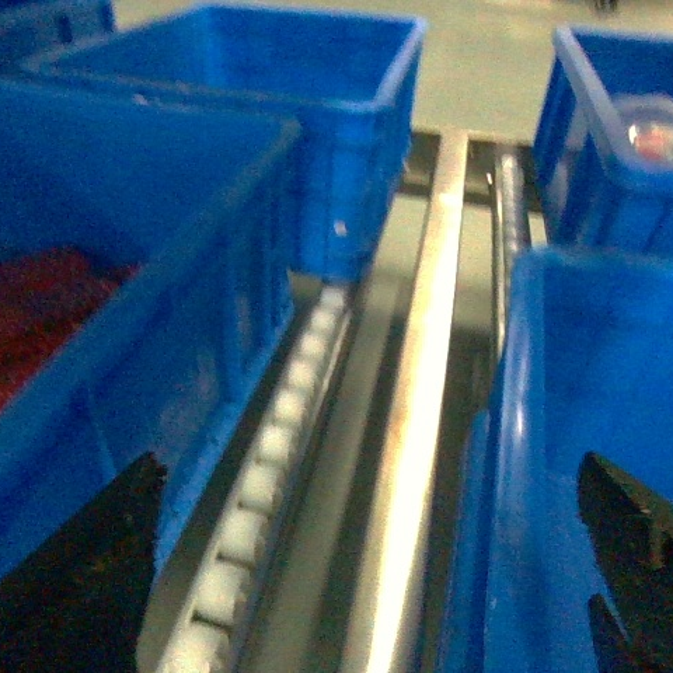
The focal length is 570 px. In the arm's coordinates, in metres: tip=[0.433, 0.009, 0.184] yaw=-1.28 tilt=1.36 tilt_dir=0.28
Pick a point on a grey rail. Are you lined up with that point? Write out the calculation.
Grey rail: pixel (422, 393)
Going straight down, the gripper lands: below the image
Gap right in the image ≈ 0.073 m
Gap up in the image ≈ 0.233 m
Image right, in the arm's axes = (cos(yaw), sin(yaw)) = (cos(-1.28), sin(-1.28)) = (0.287, -0.958)
Image up, in the arm's axes = (-sin(yaw), cos(yaw)) = (0.958, 0.287)
Move = gap right × image right + gap up × image up = 0.073 × (0.287, -0.958) + 0.233 × (0.958, 0.287) = (0.244, -0.003) m
Target = tip + move = (0.433, 0.009) + (0.244, -0.003) = (0.677, 0.006) m
Length of the move = √(0.244² + (-0.003)²) = 0.244 m
Lined up (within 0.02 m)? 0.244 ≥ 0.02, so no
